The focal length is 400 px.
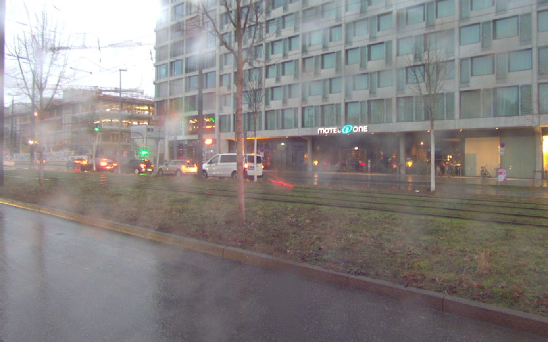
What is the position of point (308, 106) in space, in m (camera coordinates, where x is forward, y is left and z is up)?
(45.19, -3.99, 7.26)

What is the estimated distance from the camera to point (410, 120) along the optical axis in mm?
37708

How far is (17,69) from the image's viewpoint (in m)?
13.5

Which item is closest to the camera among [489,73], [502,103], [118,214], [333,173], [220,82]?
[118,214]

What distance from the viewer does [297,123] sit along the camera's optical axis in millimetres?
46260

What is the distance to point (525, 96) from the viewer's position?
31509 millimetres

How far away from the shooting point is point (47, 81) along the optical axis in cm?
1400

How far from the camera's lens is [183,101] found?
63574 mm

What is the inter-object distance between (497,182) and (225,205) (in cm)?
2376

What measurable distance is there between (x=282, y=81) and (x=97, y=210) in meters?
39.9

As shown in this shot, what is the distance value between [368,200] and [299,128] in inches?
1353

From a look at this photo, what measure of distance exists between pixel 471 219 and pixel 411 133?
33164 millimetres

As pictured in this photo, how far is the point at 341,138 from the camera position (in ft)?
147

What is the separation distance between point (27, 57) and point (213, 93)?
45.9m

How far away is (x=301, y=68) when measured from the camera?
1807 inches

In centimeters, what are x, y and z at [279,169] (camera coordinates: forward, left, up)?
(6261, -86, 37)

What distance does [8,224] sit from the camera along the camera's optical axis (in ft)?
28.1

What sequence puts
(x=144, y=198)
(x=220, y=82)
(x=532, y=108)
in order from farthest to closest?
(x=220, y=82), (x=532, y=108), (x=144, y=198)

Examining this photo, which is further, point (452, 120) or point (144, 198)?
point (452, 120)

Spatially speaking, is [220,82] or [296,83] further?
[220,82]

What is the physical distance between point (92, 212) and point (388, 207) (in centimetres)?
710

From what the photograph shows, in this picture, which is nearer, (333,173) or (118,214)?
(118,214)

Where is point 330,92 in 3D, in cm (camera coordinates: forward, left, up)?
(4364, -632, 855)
